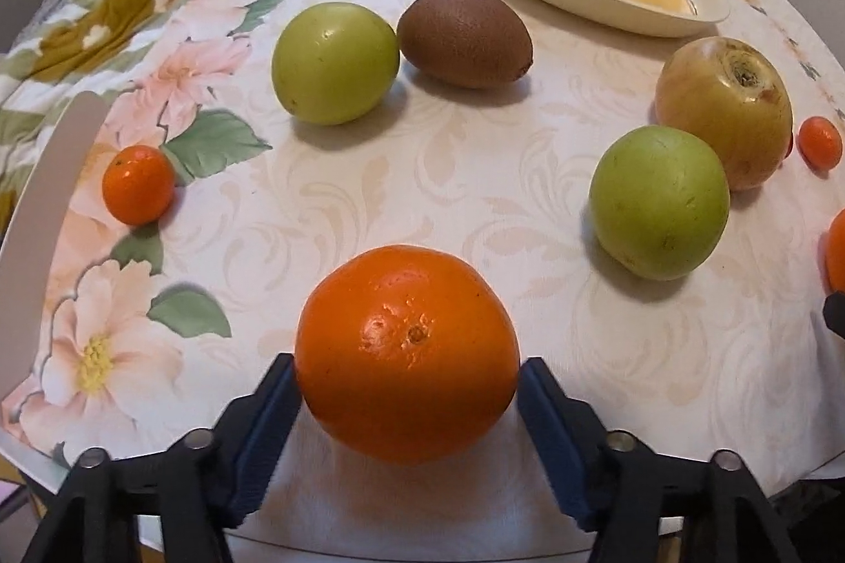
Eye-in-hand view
Question: Estimate the distance from the camera to the large orange located at [407, 350].
a: 172mm
b: 711mm
c: 350mm
d: 85mm
Answer: d

Question: Tell me how wide the large orange located at [407, 350] is.
a: 38mm
b: 55mm
c: 26mm
d: 18mm
Answer: b

Question: Distance of the kiwi located at [465, 35] relative to the large orange located at [407, 350]?
a: 133mm
b: 36mm
c: 69mm
Answer: a

